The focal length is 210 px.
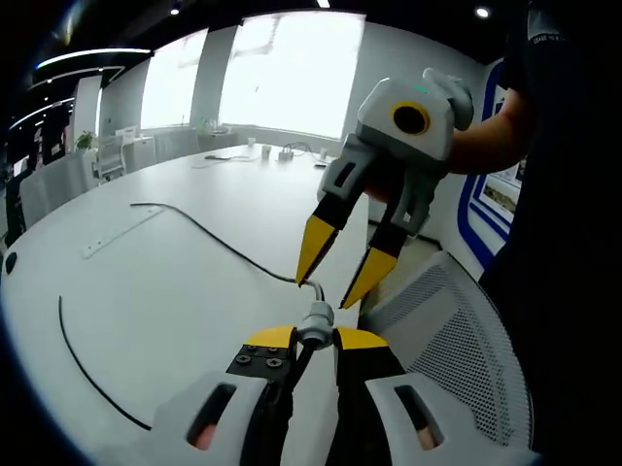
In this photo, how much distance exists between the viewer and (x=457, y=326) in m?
0.18

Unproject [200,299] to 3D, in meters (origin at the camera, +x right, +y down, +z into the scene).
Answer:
(-0.184, 0.103, 0.286)

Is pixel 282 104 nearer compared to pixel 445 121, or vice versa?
pixel 445 121

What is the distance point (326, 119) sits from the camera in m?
2.29

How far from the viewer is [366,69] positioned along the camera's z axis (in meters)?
1.80

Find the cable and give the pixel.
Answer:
(222, 243)

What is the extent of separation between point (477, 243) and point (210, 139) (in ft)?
10.93

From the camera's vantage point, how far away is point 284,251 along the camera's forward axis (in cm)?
44.4

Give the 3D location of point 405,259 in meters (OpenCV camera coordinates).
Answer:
(0.989, 0.258, 2.075)

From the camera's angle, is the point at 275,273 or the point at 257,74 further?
the point at 257,74

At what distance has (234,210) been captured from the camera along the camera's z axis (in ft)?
1.89

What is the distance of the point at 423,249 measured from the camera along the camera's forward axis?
2.36m

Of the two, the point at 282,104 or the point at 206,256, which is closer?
the point at 206,256

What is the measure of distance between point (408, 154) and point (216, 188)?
718 millimetres

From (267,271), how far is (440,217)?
2.58m

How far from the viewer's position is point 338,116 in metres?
2.23

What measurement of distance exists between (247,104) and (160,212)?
8.897ft

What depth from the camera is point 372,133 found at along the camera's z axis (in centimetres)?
14.8
